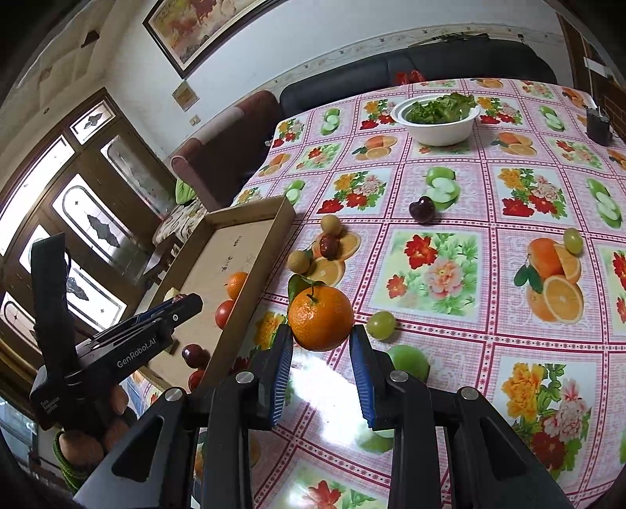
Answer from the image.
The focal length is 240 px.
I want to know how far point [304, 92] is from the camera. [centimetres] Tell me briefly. 130.4 cm from the camera.
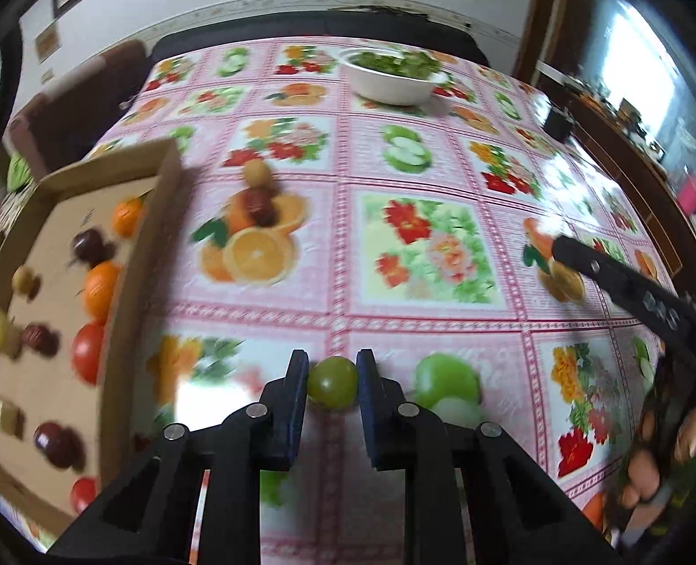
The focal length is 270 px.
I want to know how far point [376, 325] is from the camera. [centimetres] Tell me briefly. 14.8 cm from the camera.
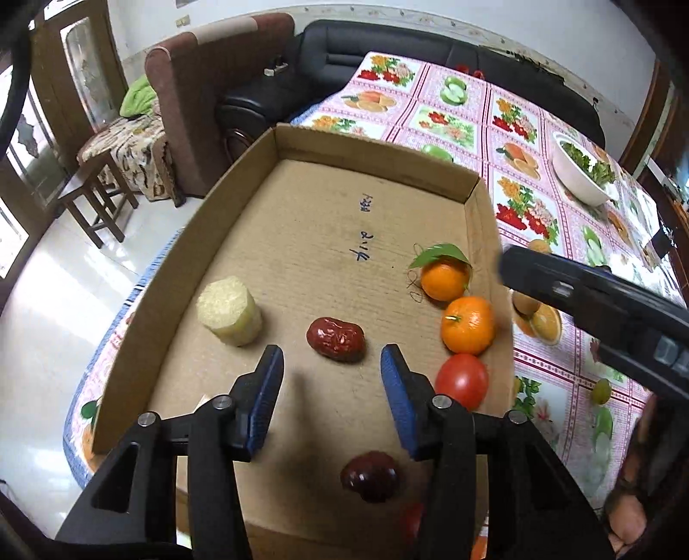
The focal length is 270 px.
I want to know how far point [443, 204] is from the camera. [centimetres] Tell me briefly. 22.7 cm from the camera.
